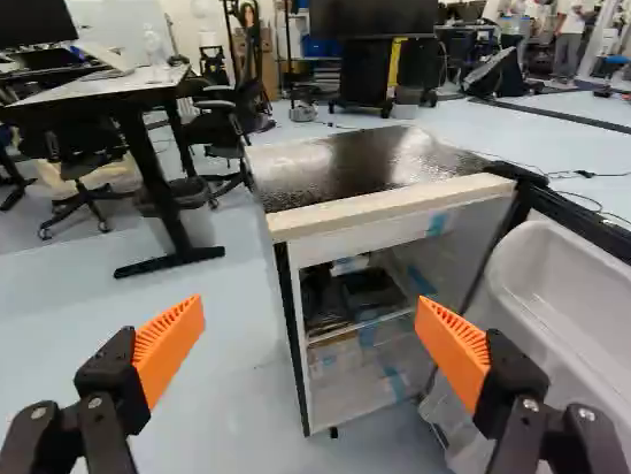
Need depth of the spot at pixel (177, 265) from the camera. (Unit: centimetres) Return JSON.
Answer:
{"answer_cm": 148}
The spot at pixel (9, 322) and the spot at pixel (468, 207): distance (centimetres)? Return JSON.
Answer:
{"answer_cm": 190}
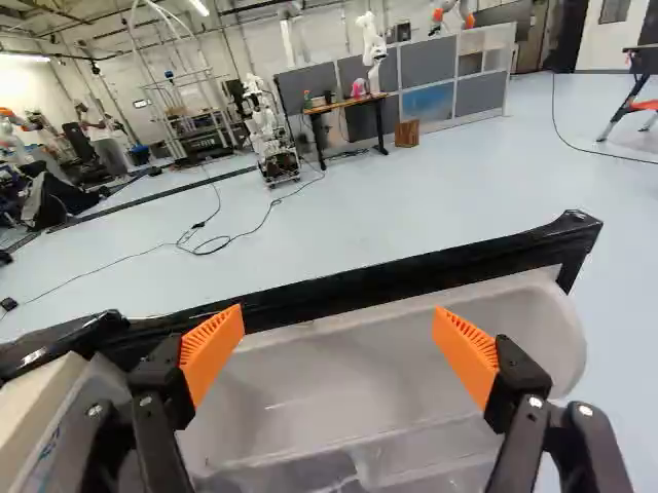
Need depth of the spot at pixel (142, 226) from the camera. (Unit: centimetres) Return JSON.
Answer:
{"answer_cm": 298}
The spot at pixel (407, 89) and the spot at pixel (142, 226): distance (centimetres)? Return JSON.
Answer:
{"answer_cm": 398}
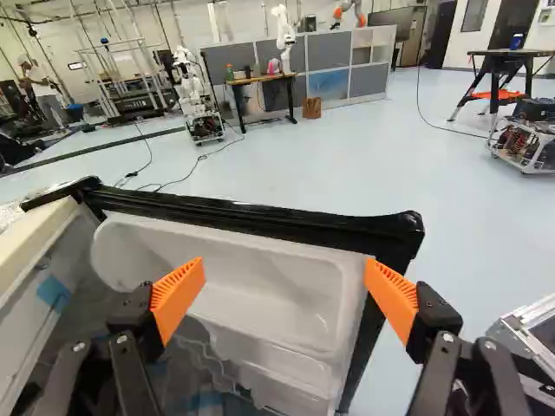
Need depth of the spot at pixel (115, 201) from the camera. (Unit: centimetres) Return JSON.
Answer:
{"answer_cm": 31}
The spot at pixel (232, 162) and the spot at pixel (366, 61): distance (centimetres)? Return JSON.
Answer:
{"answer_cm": 339}
